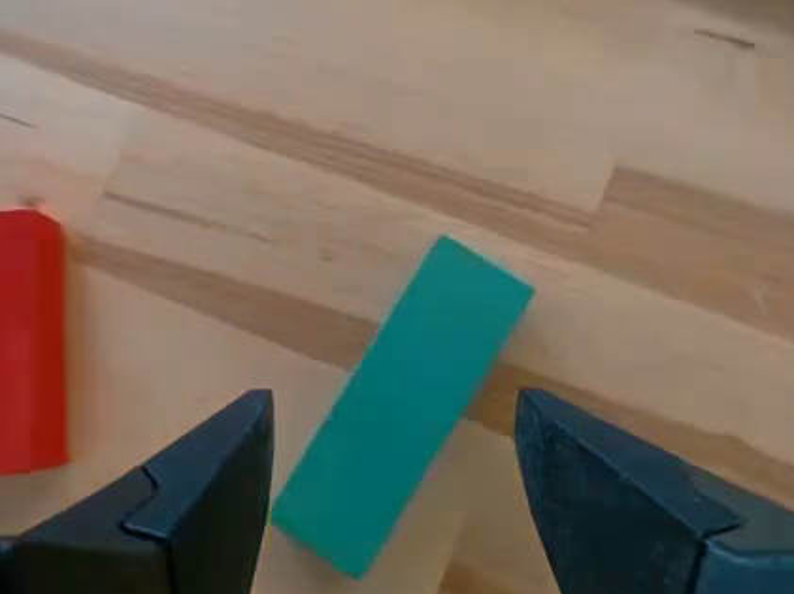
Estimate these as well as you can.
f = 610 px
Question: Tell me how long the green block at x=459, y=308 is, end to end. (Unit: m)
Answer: In real life, the green block at x=459, y=308 is about 0.071 m long.

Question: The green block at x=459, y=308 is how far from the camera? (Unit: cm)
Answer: Measured from the camera, the green block at x=459, y=308 is 13.3 cm away.

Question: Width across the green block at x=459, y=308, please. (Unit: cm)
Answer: A gripper closing on the green block at x=459, y=308 needs an opening of about 2.3 cm.

